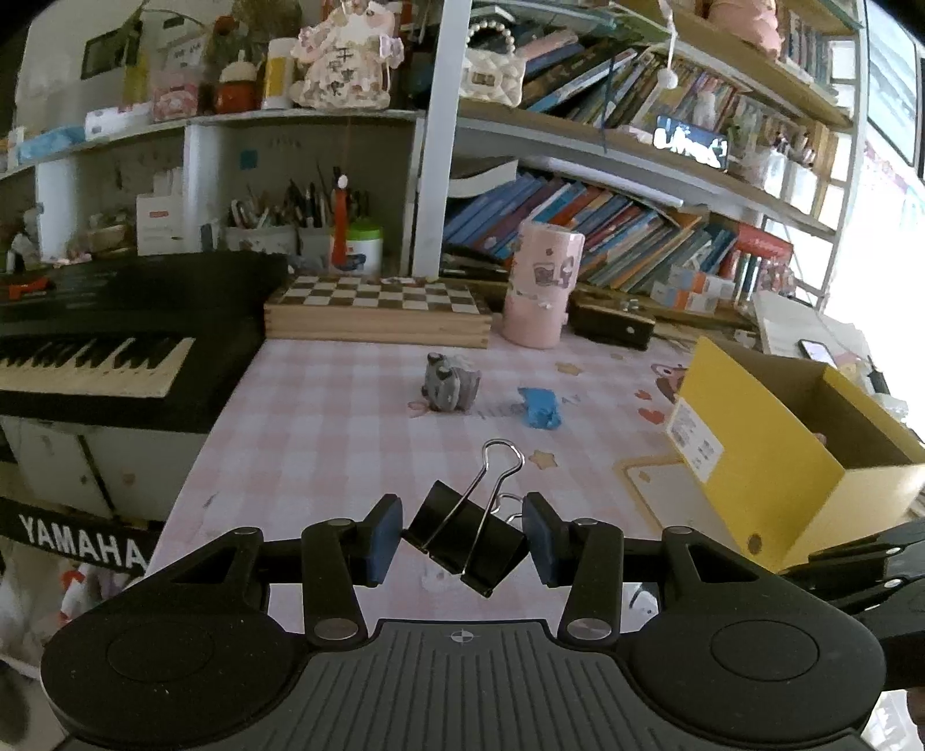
<question>Could you estimate the x, y, z coordinates of the black clip relative to the camera? I'd like them in centimetres, and the axes are x forward, y left, z up.</question>
<answer>13.9, 0.0, -4.7</answer>
